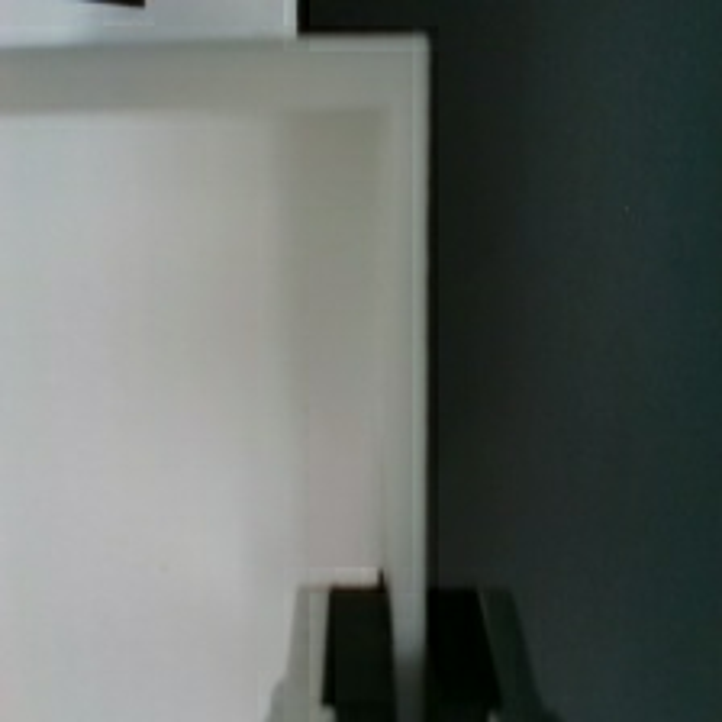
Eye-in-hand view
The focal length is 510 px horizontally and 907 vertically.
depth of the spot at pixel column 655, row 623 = 21.0 centimeters
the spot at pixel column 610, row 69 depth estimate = 18.1 centimeters
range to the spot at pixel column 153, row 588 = 14.4 centimeters
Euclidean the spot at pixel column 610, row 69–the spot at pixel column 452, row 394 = 8.5 centimeters
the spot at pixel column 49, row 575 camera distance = 14.3 centimeters
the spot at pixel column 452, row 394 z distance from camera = 19.2 centimeters
